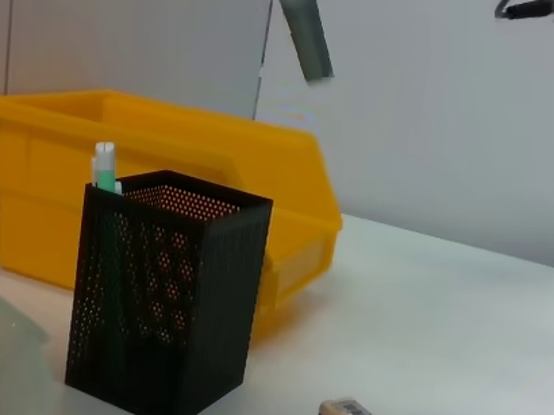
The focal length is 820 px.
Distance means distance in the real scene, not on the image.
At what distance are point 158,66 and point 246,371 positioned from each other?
13.73 inches

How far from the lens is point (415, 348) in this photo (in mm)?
559

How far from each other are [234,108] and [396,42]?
0.609ft

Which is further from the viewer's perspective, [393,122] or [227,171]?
[393,122]

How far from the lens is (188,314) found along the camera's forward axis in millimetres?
393

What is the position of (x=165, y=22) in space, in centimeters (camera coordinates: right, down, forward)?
(-9.8, -16.3, 72.9)

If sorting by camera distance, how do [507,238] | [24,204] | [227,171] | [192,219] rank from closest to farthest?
[192,219], [227,171], [24,204], [507,238]

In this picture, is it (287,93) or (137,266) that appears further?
(287,93)

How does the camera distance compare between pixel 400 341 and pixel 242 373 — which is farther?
pixel 400 341

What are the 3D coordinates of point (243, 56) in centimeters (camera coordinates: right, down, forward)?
(-3.6, -16.2, 88.8)

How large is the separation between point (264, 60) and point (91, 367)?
1.874 feet

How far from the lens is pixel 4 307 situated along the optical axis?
1.260 ft

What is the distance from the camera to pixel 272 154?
61.1cm

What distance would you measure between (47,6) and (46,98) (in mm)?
64

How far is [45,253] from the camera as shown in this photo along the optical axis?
1.834ft

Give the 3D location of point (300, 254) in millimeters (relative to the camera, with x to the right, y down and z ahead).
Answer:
(16, 31, 542)

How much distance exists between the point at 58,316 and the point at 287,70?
19.13 inches

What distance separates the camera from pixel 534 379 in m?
0.539

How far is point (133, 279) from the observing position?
0.402 metres

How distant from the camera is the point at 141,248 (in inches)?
15.62

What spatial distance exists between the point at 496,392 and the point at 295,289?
0.142 m

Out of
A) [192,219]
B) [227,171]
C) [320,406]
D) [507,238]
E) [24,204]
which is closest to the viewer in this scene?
[192,219]

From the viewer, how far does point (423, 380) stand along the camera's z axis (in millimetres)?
510
